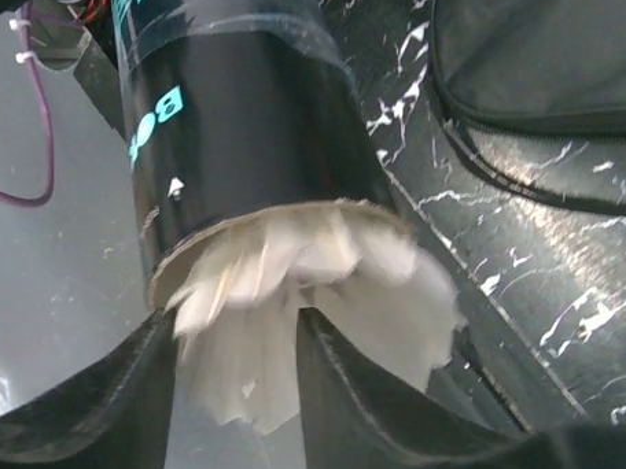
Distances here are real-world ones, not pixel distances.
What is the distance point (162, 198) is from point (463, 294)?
10.75 inches

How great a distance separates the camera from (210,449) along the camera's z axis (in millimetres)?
503

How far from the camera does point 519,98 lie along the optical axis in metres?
0.308

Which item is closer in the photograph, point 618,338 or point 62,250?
point 618,338

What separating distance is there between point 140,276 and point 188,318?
391 mm

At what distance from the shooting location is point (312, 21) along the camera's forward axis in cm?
16.3

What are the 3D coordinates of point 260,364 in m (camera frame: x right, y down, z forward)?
(-0.014, 0.034, 0.154)

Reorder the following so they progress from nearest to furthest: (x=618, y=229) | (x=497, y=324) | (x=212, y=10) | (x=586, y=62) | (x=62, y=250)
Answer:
(x=212, y=10) < (x=586, y=62) < (x=618, y=229) < (x=497, y=324) < (x=62, y=250)

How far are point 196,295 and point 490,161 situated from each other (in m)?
0.255

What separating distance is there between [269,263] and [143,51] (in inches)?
2.86

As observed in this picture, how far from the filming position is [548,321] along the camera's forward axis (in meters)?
0.348

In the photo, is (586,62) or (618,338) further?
(618,338)

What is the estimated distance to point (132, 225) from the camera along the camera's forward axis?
49.0 cm

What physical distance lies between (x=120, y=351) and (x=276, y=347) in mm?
59

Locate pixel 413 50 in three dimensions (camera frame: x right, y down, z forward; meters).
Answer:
(0.057, -0.106, 0.350)

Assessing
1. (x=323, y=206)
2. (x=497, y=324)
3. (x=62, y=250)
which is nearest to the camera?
(x=323, y=206)

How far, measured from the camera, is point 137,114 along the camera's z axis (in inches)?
5.83

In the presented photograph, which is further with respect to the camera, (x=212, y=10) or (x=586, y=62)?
(x=586, y=62)

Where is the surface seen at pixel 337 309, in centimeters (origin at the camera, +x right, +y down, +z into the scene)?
(0.6, 2.0, 15.9)

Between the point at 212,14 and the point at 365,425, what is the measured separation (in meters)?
0.113

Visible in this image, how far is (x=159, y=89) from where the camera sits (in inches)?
5.64

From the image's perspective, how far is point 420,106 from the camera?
0.355m

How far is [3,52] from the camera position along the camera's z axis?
52.3 cm
